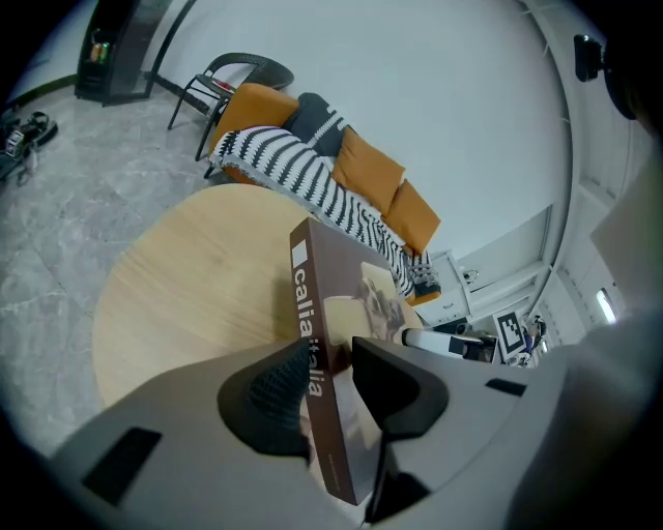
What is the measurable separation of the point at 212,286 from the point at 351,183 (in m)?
0.906

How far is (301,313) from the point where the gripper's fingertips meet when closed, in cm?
3.3

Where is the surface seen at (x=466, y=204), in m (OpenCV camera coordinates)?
(1.300, -0.547, 1.163)

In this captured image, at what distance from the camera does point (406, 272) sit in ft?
3.733

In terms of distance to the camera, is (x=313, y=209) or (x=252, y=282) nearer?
(x=252, y=282)

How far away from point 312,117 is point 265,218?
1.016 m

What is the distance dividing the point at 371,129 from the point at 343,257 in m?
1.237

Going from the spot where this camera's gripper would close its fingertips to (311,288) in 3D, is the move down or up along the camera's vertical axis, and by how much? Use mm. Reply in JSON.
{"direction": "up", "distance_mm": 34}

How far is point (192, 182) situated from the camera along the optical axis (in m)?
0.602

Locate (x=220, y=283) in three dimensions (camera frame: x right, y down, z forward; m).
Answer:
(-0.131, 0.025, 0.165)

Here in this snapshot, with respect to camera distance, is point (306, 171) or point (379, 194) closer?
point (306, 171)

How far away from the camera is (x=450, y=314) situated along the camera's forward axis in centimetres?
172.6

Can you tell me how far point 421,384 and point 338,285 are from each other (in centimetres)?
8.7

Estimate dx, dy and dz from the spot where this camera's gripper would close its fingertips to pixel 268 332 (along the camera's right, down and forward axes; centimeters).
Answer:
(-8.4, 3.6, 7.1)

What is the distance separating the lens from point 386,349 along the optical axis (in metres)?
0.079

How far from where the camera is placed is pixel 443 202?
1199 mm

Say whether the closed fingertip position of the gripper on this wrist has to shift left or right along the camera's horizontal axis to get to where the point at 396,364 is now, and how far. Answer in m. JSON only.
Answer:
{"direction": "right", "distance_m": 0.023}

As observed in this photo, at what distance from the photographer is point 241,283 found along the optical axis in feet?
0.611

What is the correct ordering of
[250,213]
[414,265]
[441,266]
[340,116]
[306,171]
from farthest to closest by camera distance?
[441,266]
[414,265]
[340,116]
[306,171]
[250,213]

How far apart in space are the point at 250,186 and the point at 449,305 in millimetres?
2159

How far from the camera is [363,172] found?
85.0cm

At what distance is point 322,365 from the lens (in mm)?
99

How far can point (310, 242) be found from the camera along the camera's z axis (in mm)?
123

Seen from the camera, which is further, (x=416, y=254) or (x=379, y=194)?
(x=416, y=254)

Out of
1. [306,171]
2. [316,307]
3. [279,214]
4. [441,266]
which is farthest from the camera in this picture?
[441,266]

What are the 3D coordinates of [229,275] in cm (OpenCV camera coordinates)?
(-12.6, 1.8, 17.8)

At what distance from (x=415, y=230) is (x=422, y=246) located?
0.178 metres
